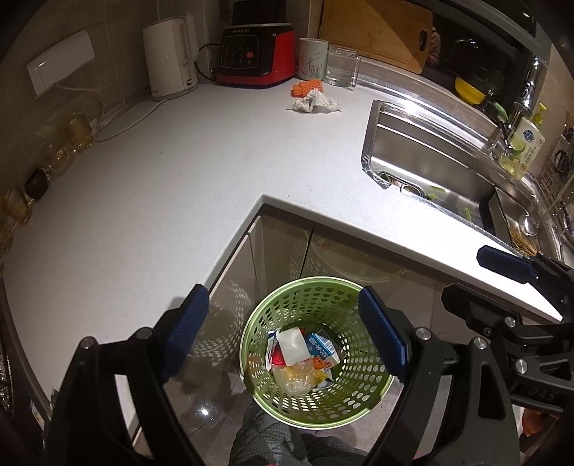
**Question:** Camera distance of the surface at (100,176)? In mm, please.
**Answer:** about 300 millimetres

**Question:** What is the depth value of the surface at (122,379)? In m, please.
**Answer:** about 0.137 metres

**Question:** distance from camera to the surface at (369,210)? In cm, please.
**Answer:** about 26.6 centimetres

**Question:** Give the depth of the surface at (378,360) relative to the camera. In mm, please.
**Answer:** about 346 millimetres

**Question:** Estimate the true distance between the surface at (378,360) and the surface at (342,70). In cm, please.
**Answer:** about 74.2 centimetres

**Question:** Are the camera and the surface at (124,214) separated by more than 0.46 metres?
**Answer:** no

